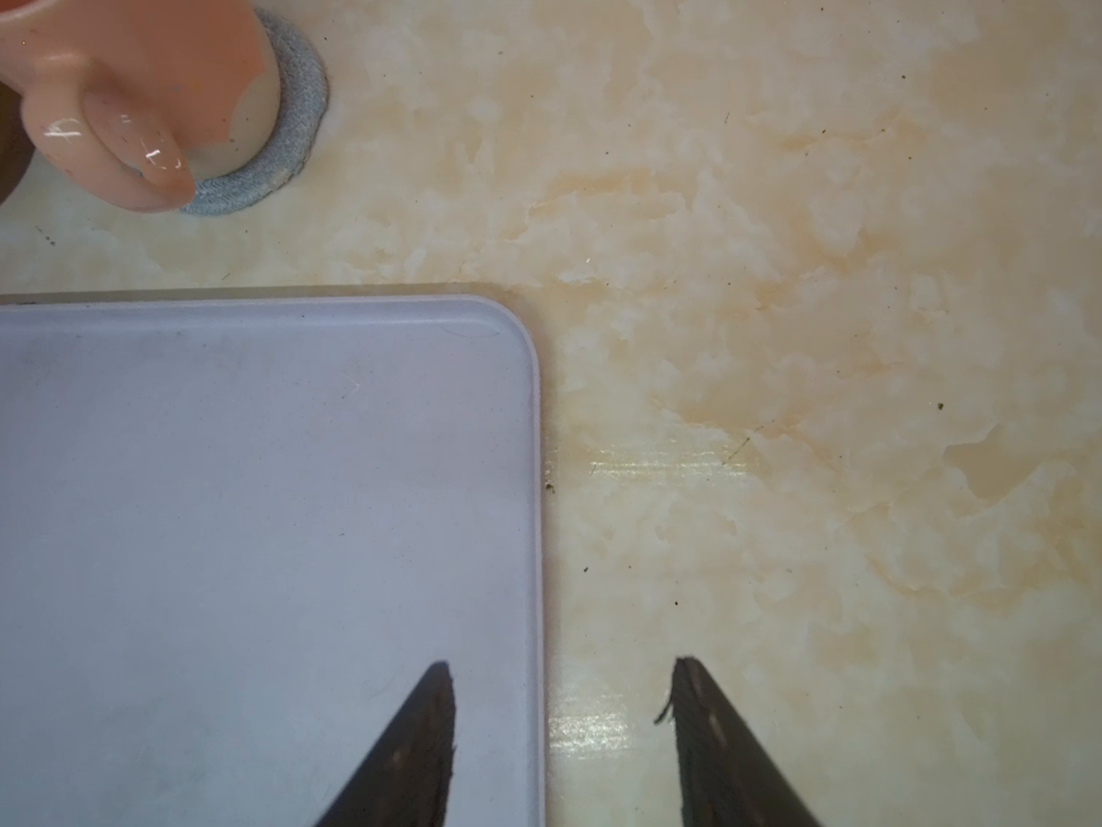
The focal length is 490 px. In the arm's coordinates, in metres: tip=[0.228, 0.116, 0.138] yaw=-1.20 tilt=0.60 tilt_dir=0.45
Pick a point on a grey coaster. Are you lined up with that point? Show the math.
Grey coaster: pixel (231, 192)
Where the gripper would land if lowered vertically: (569, 568)
Offset right in the picture ≈ -0.164 m
Offset up in the picture ≈ 0.167 m
Picture right, in the arm's axes = (cos(yaw), sin(yaw)) = (cos(-1.20), sin(-1.20)) = (0.362, -0.932)
Picture up, in the arm's axes = (-sin(yaw), cos(yaw)) = (0.932, 0.362)
Move = offset right × picture right + offset up × picture up = -0.164 × (0.362, -0.932) + 0.167 × (0.932, 0.362) = (0.096, 0.213) m
Target = tip + move = (0.228, 0.116) + (0.096, 0.213) = (0.324, 0.329) m
Length of the move = √(0.096² + 0.213²) = 0.234 m
Lined up (within 0.02 m)? 0.234 ≥ 0.02, so no
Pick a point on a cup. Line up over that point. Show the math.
Cup: pixel (143, 73)
Where the gripper would land if lowered vertically: (569, 568)
Offset right in the picture ≈ -0.149 m
Offset up in the picture ≈ 0.171 m
Picture right, in the arm's axes = (cos(yaw), sin(yaw)) = (cos(-1.20), sin(-1.20)) = (0.362, -0.932)
Picture up, in the arm's axes = (-sin(yaw), cos(yaw)) = (0.932, 0.362)
Move = offset right × picture right + offset up × picture up = -0.149 × (0.362, -0.932) + 0.171 × (0.932, 0.362) = (0.105, 0.201) m
Target = tip + move = (0.228, 0.116) + (0.105, 0.201) = (0.333, 0.317) m
Length of the move = √(0.105² + 0.201²) = 0.227 m
Already lined up (within 0.02 m)? 0.227 ≥ 0.02, so no
